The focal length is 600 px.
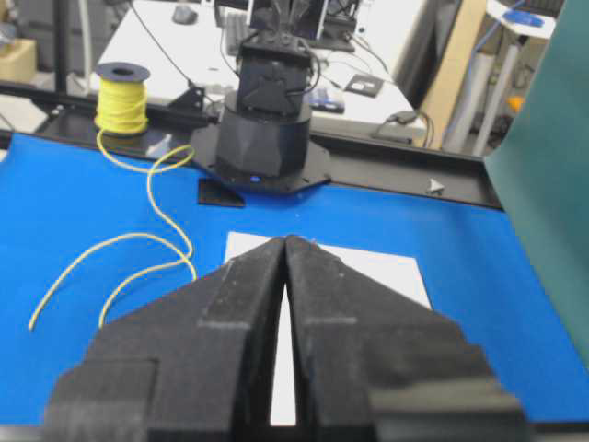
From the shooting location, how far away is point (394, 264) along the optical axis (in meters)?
0.687

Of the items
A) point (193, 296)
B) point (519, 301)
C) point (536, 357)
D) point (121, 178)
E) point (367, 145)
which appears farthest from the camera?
point (367, 145)

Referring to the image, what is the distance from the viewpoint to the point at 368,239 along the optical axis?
2.389 feet

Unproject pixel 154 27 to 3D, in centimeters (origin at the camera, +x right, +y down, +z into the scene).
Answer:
(-32.6, -48.3, 142.8)

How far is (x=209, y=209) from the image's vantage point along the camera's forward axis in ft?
2.376

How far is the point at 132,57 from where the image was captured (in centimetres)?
119.9

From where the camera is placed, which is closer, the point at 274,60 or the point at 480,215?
the point at 274,60

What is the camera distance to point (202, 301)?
9.2cm

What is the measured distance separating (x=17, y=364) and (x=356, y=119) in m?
0.807

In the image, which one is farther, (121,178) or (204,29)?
(204,29)

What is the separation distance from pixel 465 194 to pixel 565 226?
0.264 m

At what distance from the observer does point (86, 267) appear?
589 millimetres

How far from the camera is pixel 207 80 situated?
1153mm

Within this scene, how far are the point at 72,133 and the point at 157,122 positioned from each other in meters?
0.134

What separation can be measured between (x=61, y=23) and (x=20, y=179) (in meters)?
0.399

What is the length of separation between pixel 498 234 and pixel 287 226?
0.291 m

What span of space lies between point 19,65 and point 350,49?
183.2 centimetres

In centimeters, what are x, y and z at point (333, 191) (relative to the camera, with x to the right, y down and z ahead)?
(5.9, -5.3, 82.6)

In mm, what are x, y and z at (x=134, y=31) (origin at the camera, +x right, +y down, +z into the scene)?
(-355, -451, 1362)

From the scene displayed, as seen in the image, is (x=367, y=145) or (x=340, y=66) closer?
(x=367, y=145)

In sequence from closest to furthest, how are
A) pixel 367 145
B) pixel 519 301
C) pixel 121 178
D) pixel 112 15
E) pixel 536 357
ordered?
pixel 536 357, pixel 519 301, pixel 121 178, pixel 367 145, pixel 112 15

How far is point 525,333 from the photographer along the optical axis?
619 mm

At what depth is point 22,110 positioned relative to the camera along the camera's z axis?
93.4 centimetres
